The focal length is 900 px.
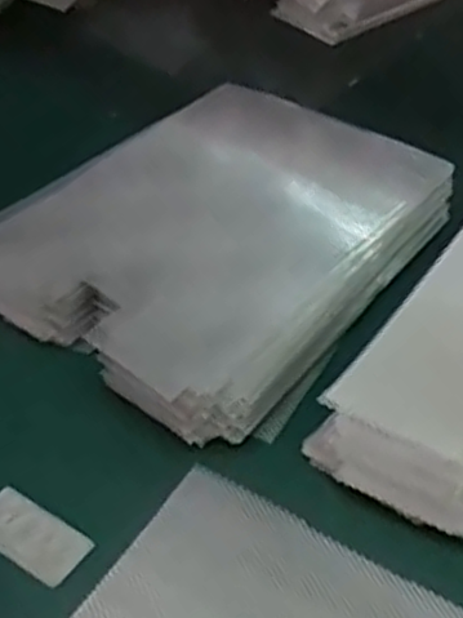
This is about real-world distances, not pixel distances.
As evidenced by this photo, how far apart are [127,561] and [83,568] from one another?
0.090ft

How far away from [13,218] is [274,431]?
0.27 meters

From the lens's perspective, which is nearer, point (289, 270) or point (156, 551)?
point (156, 551)

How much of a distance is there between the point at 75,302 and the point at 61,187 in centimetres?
12.1

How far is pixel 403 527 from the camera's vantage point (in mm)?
594

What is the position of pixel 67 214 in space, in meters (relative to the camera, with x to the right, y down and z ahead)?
(-0.132, -0.076, 0.724)

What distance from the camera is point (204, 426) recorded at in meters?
0.62

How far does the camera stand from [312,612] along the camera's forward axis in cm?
54.6

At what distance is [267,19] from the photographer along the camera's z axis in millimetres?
1343

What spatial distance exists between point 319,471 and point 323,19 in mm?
623

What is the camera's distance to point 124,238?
28.59 inches

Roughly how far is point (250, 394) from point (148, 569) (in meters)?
0.13

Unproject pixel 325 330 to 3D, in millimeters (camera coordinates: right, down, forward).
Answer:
(70, 16, 669)

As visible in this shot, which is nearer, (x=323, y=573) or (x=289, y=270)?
(x=323, y=573)

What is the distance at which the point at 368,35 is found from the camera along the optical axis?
1.12 metres

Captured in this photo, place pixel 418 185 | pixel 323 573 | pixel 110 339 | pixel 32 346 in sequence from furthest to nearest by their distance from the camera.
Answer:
pixel 418 185 → pixel 32 346 → pixel 110 339 → pixel 323 573

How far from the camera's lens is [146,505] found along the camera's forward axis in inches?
23.96

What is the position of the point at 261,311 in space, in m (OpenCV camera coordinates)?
(0.022, 0.002, 0.659)

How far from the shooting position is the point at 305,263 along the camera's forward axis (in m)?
0.69

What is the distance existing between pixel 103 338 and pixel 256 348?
0.11m

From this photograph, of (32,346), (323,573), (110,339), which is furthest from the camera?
(32,346)

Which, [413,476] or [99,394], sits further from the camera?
[99,394]

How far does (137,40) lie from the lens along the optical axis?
4.268ft
